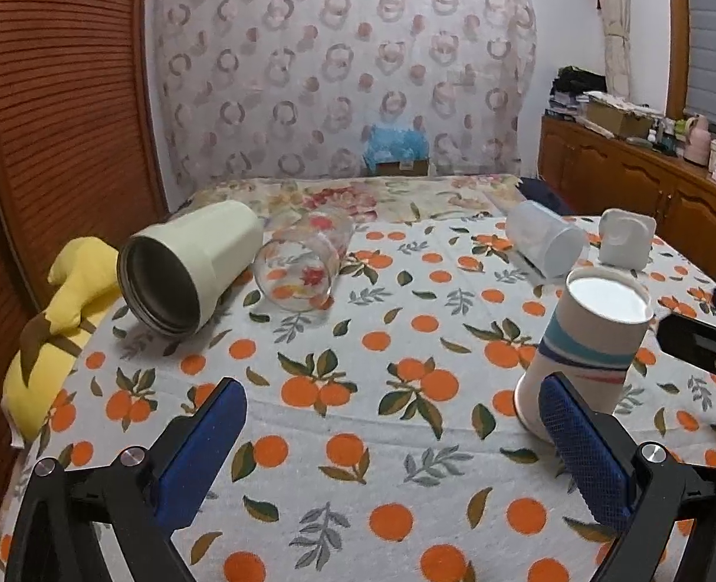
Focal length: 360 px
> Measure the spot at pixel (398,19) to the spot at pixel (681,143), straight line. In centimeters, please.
Roughly 171.1 centimeters in a straight line.
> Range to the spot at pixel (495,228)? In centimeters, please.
Roughly 41.6 centimeters.
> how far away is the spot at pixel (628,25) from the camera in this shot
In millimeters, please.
Around 1252 millimeters.
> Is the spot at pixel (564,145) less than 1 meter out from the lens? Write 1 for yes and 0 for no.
0
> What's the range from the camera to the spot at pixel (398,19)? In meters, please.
Estimated at 1.648 meters.
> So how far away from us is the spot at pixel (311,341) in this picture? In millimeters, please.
That's 268 millimeters.
